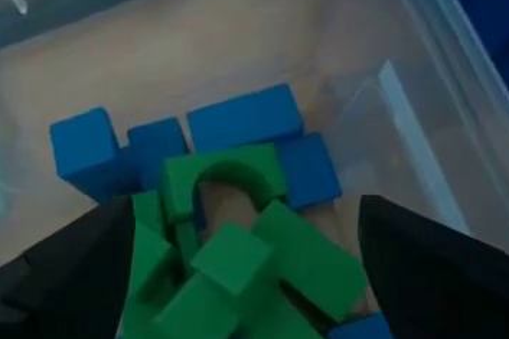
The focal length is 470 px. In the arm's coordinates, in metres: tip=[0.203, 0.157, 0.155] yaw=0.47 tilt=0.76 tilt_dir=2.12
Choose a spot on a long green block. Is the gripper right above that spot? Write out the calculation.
Long green block: at (196, 320)
Going straight down, the gripper lands at: (249, 272)
Offset right in the picture ≈ -0.023 m
Offset up in the picture ≈ -0.020 m
Picture right, in the arm's axes = (cos(yaw), sin(yaw)) = (cos(0.47), sin(0.47)) = (0.892, 0.453)
Picture up, in the arm's axes = (-sin(yaw), cos(yaw)) = (-0.453, 0.892)
Move = offset right · picture right + offset up · picture up = -0.023 · (0.892, 0.453) + (-0.020) · (-0.453, 0.892) = (-0.011, -0.028) m
New position = tip + move = (0.203, 0.157) + (-0.011, -0.028) = (0.192, 0.129) m
Distance to move = √((-0.011)² + (-0.028)²) = 0.030 m
Lined up (within 0.02 m)? 0.030 ≥ 0.02, so no
